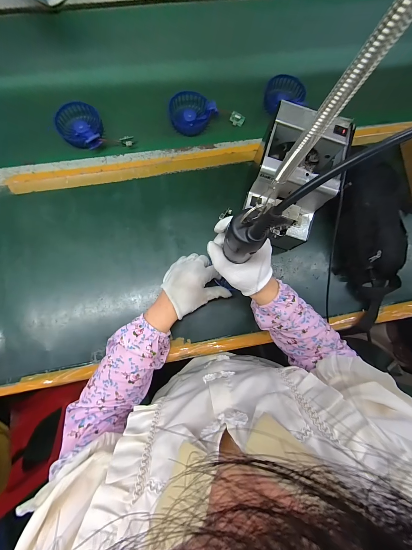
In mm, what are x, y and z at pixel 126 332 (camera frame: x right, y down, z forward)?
(-135, 97, 382)

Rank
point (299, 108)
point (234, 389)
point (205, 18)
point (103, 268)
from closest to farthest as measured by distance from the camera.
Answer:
point (234, 389) < point (299, 108) < point (103, 268) < point (205, 18)

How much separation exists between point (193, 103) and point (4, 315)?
0.569m

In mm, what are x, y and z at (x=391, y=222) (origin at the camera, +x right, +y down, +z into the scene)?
(340, -96, 412)

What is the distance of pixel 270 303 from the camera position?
13.26 inches

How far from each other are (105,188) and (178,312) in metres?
0.300

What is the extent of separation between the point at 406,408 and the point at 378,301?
24.2 cm

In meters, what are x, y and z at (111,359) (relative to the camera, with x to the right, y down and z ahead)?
(-0.156, 0.140, 0.372)

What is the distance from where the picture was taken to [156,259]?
1.484 feet

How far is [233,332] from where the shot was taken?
1.444ft

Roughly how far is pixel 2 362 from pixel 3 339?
0.040 m

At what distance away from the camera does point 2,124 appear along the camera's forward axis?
492 millimetres

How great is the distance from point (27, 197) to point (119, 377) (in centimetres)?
39.9

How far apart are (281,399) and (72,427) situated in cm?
29.5

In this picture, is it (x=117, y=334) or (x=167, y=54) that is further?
(x=167, y=54)

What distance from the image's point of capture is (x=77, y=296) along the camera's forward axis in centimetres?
43.3

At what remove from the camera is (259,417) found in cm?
25.0

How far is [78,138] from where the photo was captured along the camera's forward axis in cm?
47.5

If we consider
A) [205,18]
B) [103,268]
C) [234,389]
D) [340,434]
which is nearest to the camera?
[340,434]

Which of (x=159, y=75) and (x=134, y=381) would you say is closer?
(x=134, y=381)

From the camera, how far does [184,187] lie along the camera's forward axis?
471 millimetres

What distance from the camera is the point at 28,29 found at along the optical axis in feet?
1.642

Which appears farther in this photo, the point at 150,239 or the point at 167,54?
the point at 167,54
